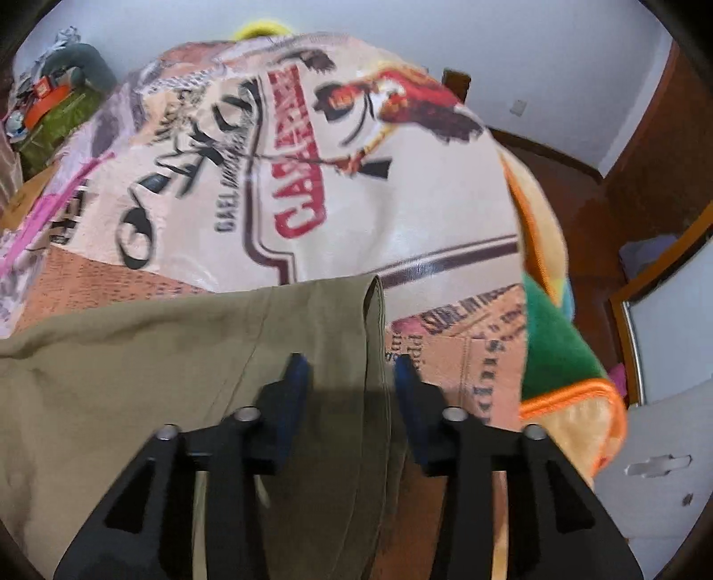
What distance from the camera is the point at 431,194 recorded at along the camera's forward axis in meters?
0.158

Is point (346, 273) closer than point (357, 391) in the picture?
No

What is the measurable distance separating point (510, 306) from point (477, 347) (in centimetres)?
3.0

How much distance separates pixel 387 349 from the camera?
14.0 centimetres

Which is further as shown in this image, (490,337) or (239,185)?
(239,185)

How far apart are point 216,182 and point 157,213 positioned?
4.9 centimetres

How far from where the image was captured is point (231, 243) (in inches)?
6.33

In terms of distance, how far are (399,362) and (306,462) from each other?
0.188 feet

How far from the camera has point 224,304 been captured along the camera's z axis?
120mm

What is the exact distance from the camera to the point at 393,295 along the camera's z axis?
14.7cm

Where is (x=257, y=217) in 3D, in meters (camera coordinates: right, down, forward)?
(-0.061, -0.053, 0.174)

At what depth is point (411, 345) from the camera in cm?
13.7

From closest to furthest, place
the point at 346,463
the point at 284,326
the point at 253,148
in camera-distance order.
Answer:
the point at 346,463 < the point at 284,326 < the point at 253,148

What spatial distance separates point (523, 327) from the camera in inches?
4.98

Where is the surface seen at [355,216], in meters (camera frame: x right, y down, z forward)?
(0.004, -0.050, 0.167)

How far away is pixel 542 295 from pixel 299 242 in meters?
0.154

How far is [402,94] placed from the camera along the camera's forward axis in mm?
191

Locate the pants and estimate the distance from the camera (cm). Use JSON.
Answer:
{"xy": [133, 379], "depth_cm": 11.1}
